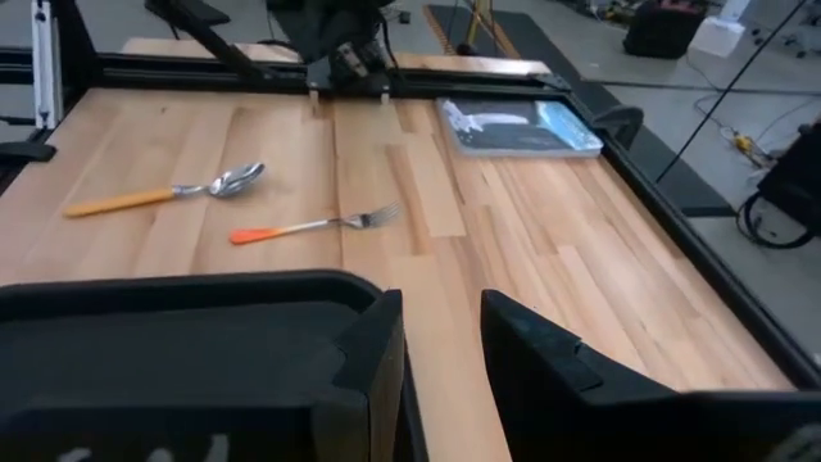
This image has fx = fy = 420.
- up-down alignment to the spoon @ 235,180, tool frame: 1.9 inches down
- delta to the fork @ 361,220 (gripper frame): 2.5 inches left / 3.5 inches down / 13.1 inches forward
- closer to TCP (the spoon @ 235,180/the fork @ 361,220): the fork
